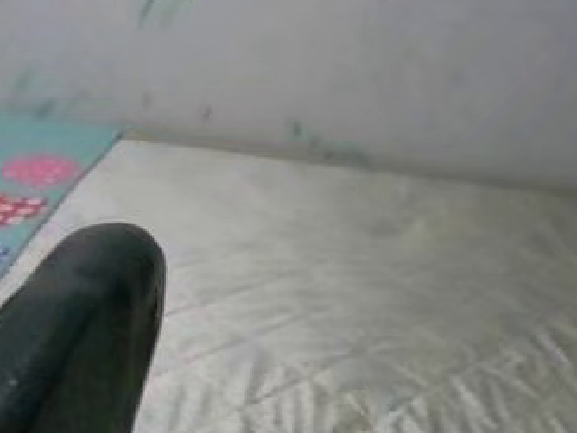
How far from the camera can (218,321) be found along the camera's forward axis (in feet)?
2.81

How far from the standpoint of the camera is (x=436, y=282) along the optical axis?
1.02m

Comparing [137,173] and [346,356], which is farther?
[137,173]

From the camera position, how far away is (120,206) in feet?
3.68

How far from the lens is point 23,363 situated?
0.07 meters

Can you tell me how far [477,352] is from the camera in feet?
2.83

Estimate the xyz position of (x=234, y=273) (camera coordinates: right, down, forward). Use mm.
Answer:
(-73, 78, 967)

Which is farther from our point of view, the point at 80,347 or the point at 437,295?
the point at 437,295

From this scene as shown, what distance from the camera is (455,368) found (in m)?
0.82

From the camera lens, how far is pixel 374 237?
3.701ft

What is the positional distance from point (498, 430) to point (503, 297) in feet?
0.99

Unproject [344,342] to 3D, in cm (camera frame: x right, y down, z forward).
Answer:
(6.9, 15.2, 84.7)

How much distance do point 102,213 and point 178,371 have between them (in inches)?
16.10

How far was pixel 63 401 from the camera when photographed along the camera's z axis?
0.229ft

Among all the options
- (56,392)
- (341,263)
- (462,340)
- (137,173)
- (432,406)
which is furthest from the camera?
(137,173)

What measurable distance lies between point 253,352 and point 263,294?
13.1 cm

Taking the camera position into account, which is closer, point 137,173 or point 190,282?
point 190,282

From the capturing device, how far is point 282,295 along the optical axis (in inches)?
36.54

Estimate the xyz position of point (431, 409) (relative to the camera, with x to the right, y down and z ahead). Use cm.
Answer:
(15.4, 20.9, 74.7)

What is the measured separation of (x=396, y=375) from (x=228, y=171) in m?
0.62

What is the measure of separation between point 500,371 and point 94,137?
0.88m

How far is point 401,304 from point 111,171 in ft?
1.90

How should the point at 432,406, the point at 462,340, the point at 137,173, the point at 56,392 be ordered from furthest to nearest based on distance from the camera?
the point at 137,173 > the point at 462,340 > the point at 432,406 > the point at 56,392
